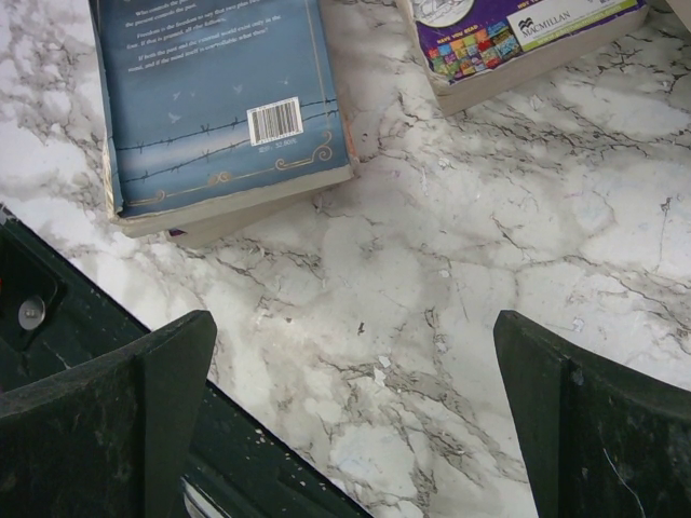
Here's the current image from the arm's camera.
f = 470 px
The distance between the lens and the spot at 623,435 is 7 centimeters.
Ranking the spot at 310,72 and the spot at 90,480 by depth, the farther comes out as the spot at 310,72.
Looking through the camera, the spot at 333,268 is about 32 centimeters away.
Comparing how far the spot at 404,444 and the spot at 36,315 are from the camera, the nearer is the spot at 404,444.
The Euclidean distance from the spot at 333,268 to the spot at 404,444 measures 12 centimeters.
